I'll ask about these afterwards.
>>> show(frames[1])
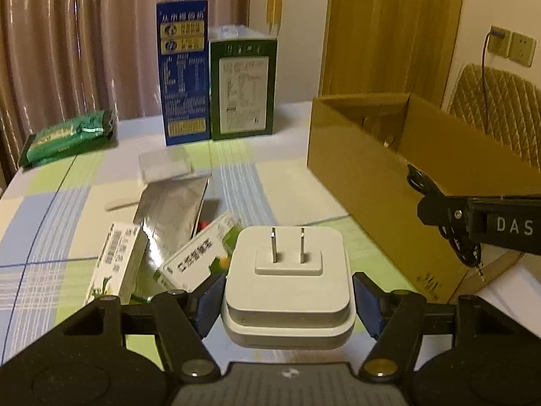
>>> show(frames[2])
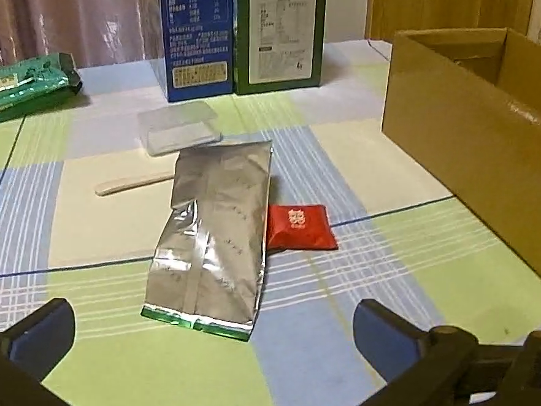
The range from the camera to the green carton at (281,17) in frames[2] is 56cm.
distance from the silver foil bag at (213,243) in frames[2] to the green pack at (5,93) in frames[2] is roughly 40cm
